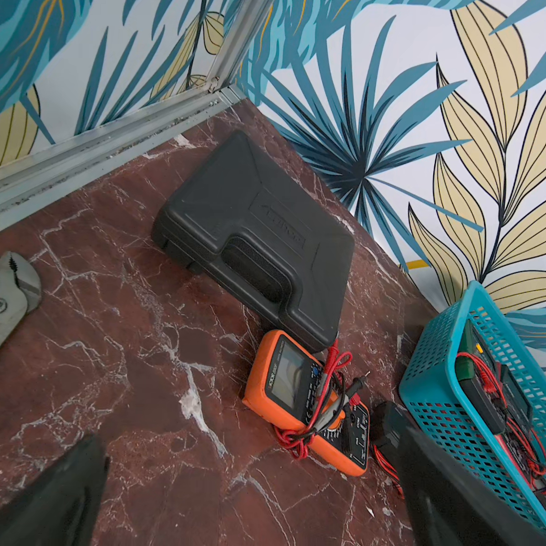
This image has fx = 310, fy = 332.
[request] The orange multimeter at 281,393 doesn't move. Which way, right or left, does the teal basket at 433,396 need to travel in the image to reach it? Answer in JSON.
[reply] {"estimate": "left"}
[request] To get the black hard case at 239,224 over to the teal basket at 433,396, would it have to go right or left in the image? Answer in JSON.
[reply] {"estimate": "right"}
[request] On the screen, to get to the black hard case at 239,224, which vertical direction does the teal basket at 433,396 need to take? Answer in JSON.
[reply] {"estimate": "up"}
